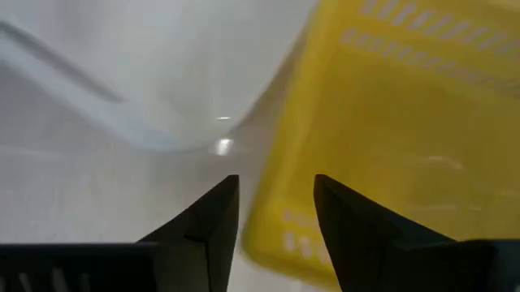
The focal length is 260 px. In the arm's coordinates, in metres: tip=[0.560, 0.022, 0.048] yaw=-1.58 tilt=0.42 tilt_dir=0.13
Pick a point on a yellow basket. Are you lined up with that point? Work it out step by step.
Yellow basket: at (400, 122)
Going straight down, the gripper lands at: (282, 183)
Offset right in the picture ≈ 0.064 m
Offset up in the picture ≈ 0.033 m
Picture right, in the arm's axes = (cos(yaw), sin(yaw)) = (cos(-1.58), sin(-1.58)) = (-0.009, -1.000)
Picture up, in the arm's axes = (-sin(yaw), cos(yaw)) = (1.000, -0.009)
Move = offset right × picture right + offset up × picture up = 0.064 × (-0.009, -1.000) + 0.033 × (1.000, -0.009) = (0.032, -0.064) m
Target = tip + move = (0.560, 0.022) + (0.032, -0.064) = (0.592, -0.042) m
Distance to move = √(0.032² + (-0.064)²) = 0.072 m
Lined up (within 0.02 m)? 0.072 ≥ 0.02, so no
